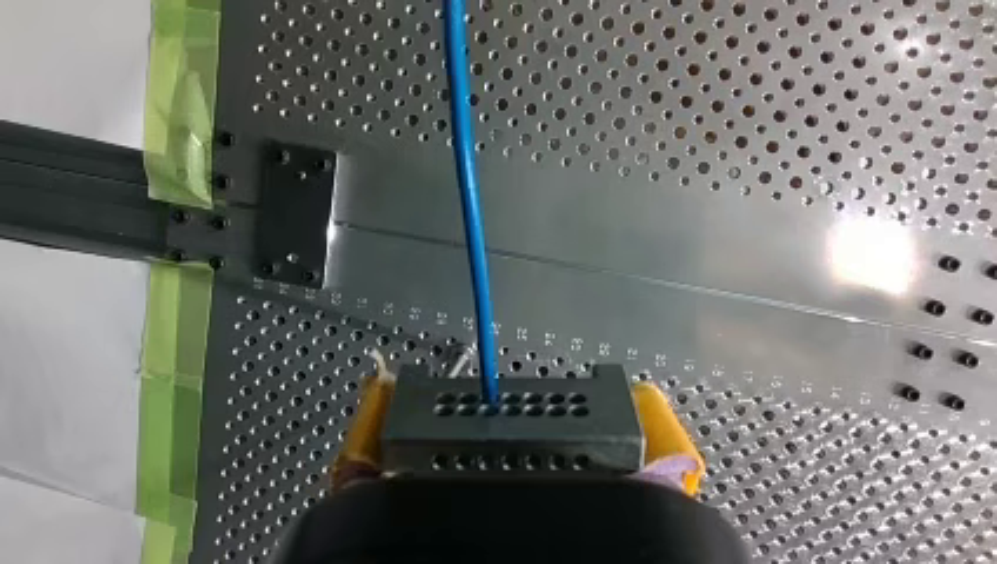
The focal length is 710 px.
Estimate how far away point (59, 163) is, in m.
0.53
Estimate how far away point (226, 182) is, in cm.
51.2
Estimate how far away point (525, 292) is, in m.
0.50
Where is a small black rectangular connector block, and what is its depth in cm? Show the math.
Pixel: (299, 168)
Endpoints: (286, 280), (300, 146)
Apparent size = sqrt((300 - 286)**2 + (280 - 146)**2) = 135 px
True size ~ 9.6 cm
Depth = focal length * true size / apparent size = 710 * 9.6 / 135 = 50.5 cm
